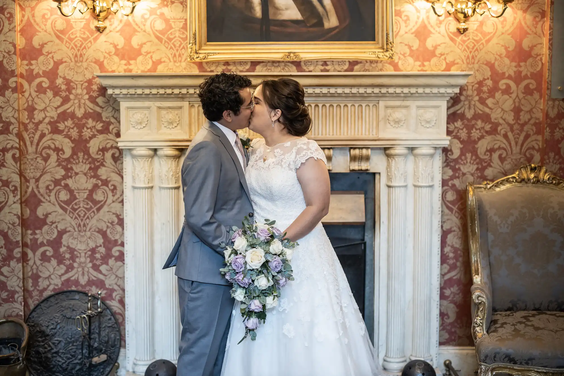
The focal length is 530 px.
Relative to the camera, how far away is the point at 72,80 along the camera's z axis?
11.5 ft

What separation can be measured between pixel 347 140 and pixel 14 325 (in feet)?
8.10

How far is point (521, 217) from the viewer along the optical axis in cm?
333

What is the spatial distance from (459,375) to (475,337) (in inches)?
31.2

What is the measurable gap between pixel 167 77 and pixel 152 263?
1.23m

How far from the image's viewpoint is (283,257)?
238 centimetres

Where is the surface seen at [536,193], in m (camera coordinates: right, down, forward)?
(1.61, 0.04, 3.37)

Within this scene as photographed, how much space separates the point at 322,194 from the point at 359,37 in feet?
4.54

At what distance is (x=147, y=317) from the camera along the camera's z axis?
3570mm

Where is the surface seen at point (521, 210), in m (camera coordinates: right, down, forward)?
(1.50, 0.14, 3.33)

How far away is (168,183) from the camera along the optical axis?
352 cm

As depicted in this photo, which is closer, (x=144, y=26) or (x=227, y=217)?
(x=227, y=217)

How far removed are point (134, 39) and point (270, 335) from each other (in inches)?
84.0

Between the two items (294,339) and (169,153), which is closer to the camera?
(294,339)

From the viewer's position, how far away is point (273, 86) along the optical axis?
2625mm

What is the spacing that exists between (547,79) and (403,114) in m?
1.00

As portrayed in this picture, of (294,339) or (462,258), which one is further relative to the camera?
(462,258)

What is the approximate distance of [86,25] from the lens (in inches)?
137

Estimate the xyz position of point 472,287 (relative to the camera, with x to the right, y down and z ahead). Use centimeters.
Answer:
(112, 59, 315)

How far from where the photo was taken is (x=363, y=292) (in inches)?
148

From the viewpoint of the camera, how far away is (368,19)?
11.3ft
